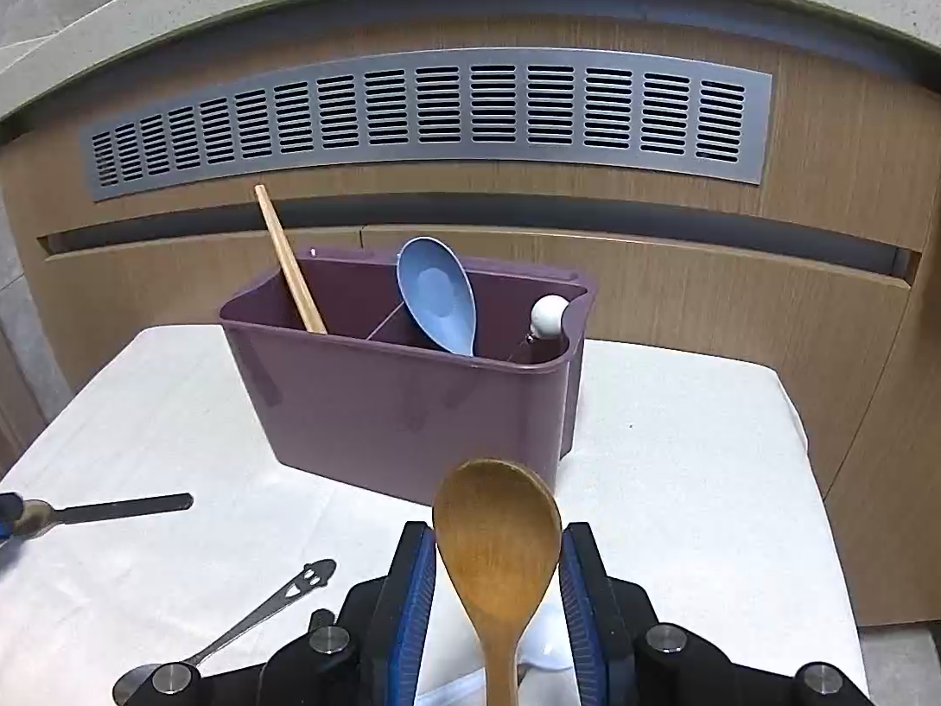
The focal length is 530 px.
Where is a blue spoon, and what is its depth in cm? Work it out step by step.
Location: (438, 295)
Edges: (403, 306), (473, 289)
Size in pixels = √((473 − 403)² + (306 − 289)²) = 72 px
Physical size ≈ 3.7 cm
Distance = focal length × physical size ÷ size in pixels = 530 × 3.7 ÷ 72 = 27.2 cm
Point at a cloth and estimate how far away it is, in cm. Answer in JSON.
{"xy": [674, 507], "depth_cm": 27.7}
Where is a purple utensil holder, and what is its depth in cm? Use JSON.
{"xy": [406, 395], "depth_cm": 23.3}
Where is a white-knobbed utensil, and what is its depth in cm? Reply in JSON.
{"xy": [549, 317], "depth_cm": 25.1}
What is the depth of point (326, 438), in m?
0.276
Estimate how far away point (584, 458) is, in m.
0.310
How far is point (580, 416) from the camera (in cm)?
33.8
